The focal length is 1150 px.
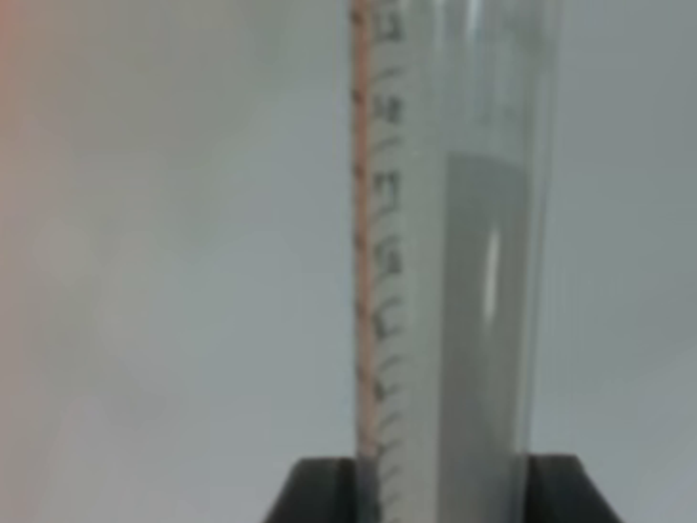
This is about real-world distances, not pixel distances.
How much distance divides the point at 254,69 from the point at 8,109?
0.181 ft

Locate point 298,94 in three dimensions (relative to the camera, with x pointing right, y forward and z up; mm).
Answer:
(-11, 255, 37)

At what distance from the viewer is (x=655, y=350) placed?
258mm

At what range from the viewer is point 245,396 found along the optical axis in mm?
265

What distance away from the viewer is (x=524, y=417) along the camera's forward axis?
25.9 cm

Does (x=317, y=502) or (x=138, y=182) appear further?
(x=138, y=182)

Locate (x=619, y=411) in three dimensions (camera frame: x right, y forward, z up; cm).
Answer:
(6.2, 26.0, -3.4)

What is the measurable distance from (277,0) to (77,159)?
0.057m

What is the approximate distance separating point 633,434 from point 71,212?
0.136 m

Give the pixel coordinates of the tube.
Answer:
(451, 262)

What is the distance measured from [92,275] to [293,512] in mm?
173

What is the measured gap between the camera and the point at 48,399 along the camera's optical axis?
0.877 ft

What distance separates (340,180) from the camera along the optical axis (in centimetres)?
25.7

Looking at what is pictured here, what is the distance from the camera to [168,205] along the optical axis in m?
0.260

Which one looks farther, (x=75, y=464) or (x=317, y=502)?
(x=75, y=464)

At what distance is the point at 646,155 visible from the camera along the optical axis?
25.2 centimetres

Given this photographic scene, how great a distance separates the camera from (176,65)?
0.255 metres
